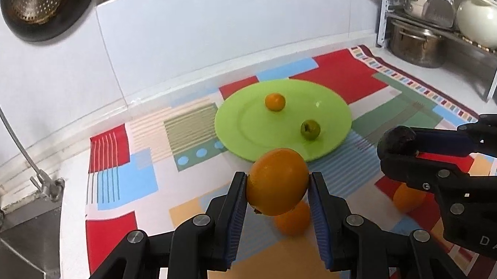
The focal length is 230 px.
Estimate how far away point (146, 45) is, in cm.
33.7
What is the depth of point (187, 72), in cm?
41.1
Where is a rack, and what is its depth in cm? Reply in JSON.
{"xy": [391, 8], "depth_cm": 56.5}
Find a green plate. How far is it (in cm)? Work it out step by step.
Pixel: (250, 130)
Opposite edges: (215, 120), (351, 120)
Size in the image = 351 − 215 = 136 px
True size ≈ 21.5 cm
Distance from the camera = focal length × true size / size in the image = 230 × 21.5 / 136 = 36.4 cm
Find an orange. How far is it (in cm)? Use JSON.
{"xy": [279, 175], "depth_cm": 10.4}
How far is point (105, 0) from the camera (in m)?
0.267
